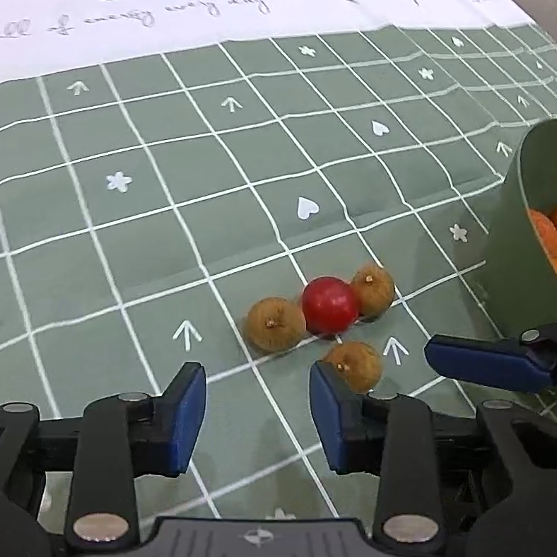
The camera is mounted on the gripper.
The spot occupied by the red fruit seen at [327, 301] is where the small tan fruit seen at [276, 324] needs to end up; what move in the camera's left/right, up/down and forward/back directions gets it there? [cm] Right by 2.5 centimeters, then up by 0.8 centimeters, then forward by 1.7 centimeters.
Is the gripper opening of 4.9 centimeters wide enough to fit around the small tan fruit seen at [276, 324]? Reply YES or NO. YES.
